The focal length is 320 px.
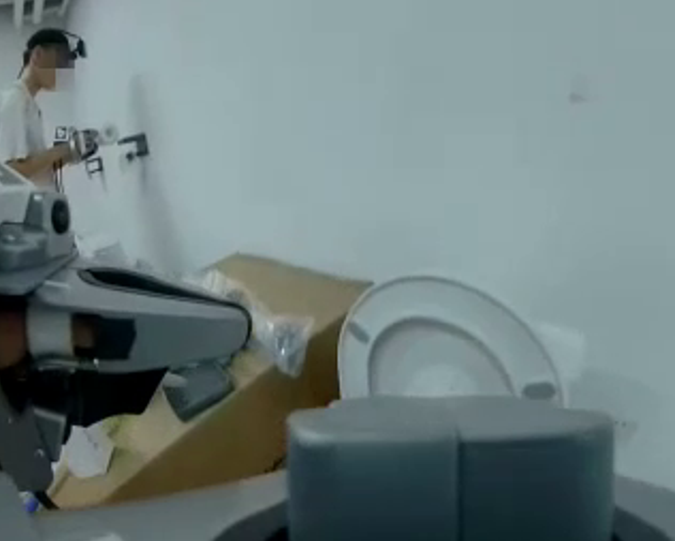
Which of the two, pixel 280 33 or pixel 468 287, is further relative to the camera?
pixel 280 33

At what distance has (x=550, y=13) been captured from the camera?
33.3 centimetres

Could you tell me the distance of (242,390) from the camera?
1.715ft

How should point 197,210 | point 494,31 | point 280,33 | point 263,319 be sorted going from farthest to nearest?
1. point 197,210
2. point 280,33
3. point 263,319
4. point 494,31

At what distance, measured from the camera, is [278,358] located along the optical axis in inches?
21.63

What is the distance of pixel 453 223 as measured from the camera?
1.836 feet

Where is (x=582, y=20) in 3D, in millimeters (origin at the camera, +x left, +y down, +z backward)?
(-305, -371, -304)

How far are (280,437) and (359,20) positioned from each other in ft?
2.661

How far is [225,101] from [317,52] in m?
0.400

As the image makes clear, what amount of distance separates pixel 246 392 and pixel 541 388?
44.9cm

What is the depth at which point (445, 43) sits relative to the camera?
46.1cm

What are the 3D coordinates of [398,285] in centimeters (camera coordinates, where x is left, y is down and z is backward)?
(-7.7, 1.9, -41.3)

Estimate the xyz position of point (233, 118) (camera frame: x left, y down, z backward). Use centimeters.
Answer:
(31.3, -42.8, -92.9)

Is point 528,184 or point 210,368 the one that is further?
point 210,368

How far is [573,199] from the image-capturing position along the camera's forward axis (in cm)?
39.7

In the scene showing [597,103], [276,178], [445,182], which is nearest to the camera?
[597,103]

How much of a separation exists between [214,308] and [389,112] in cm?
54.4

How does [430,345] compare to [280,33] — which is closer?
[430,345]

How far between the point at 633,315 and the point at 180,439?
0.736m

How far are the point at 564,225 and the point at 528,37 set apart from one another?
0.301 m

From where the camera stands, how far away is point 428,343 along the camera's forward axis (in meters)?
0.411

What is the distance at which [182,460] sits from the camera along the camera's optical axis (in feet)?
1.482

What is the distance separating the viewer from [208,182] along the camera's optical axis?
3.765ft
